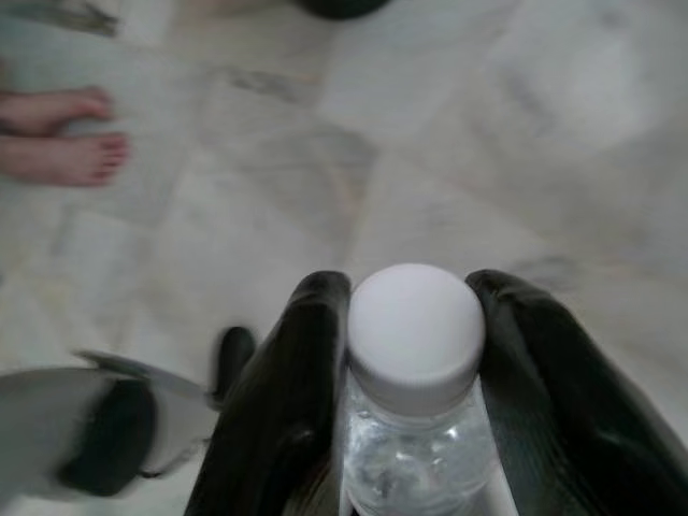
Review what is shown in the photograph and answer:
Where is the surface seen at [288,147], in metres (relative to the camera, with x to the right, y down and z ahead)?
(-0.090, -0.182, 0.753)

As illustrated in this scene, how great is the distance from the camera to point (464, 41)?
2.397ft

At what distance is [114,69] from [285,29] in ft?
1.11

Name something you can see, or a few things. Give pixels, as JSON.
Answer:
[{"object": "clear bottle", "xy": [416, 356]}]

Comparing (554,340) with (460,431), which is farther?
(460,431)

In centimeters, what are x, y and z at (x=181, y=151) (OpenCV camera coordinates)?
(-28.7, -18.5, 78.6)

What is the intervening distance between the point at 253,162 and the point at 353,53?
26.2 centimetres

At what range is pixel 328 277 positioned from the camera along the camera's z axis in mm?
88

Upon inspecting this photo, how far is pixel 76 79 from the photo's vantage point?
2.791 feet

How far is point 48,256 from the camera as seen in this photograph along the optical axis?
2.677ft

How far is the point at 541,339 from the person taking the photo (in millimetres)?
66

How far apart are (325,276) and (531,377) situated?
0.04 meters

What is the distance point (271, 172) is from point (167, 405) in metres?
0.50

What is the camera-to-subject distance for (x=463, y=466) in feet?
0.37

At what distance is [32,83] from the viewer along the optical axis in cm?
87.2

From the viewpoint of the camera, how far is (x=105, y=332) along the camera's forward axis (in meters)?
0.77

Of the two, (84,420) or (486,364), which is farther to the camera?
(84,420)

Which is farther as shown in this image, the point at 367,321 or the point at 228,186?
the point at 228,186
